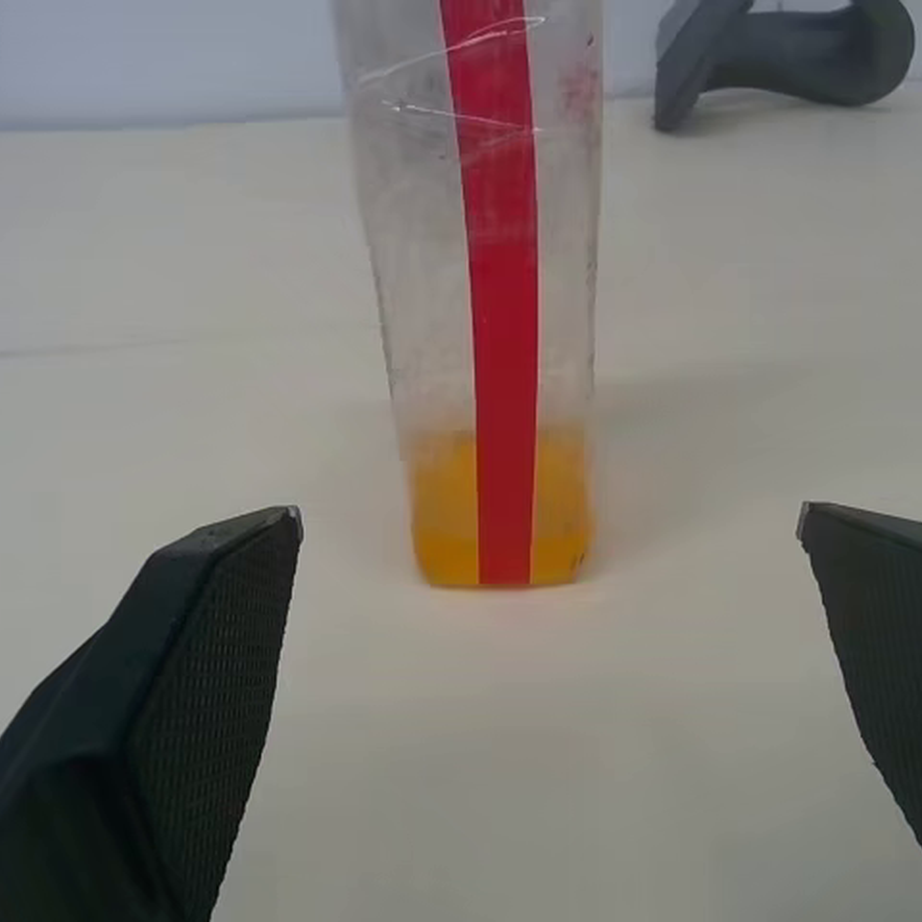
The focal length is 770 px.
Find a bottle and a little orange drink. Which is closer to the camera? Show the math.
Bottle: pixel (488, 289), depth ≈ 14.9 cm
Little orange drink: pixel (456, 529), depth ≈ 17.6 cm
Depths: 14.9 < 17.6
Closer to the camera: bottle
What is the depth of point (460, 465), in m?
0.168
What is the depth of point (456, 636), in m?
0.171
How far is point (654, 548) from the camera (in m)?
0.191
